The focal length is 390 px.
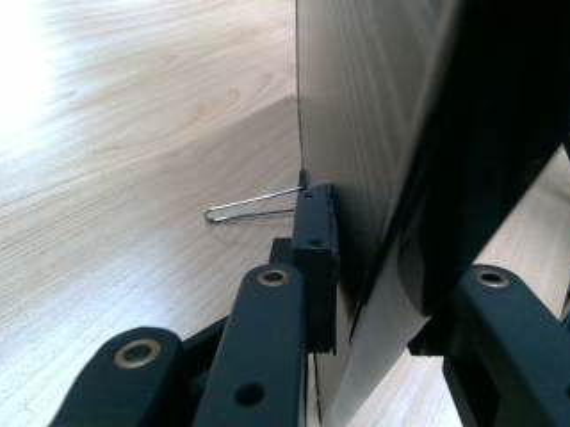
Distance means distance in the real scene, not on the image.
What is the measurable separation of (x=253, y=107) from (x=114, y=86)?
114mm

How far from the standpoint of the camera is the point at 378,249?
0.201 feet

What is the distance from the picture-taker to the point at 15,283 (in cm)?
22.3

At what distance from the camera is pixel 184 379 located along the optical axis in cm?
6.4

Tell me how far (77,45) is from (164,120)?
0.105m

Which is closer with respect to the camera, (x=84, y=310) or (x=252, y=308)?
(x=252, y=308)

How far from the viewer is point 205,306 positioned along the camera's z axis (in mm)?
243

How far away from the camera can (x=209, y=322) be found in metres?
0.238

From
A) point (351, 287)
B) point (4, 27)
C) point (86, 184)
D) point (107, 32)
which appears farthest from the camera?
point (107, 32)

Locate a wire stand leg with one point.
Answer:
[248, 207]

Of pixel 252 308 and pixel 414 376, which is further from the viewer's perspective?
pixel 414 376

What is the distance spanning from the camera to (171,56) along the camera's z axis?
1.199 ft

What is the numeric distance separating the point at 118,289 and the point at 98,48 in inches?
8.83

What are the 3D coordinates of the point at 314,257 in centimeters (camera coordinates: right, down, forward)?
(0.6, 0.9, 8.2)

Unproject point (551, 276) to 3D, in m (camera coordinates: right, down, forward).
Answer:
(0.254, 0.060, 0.346)

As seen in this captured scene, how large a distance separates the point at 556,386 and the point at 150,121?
31.6cm

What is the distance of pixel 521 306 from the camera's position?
0.064 meters

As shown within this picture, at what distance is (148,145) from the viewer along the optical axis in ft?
0.988
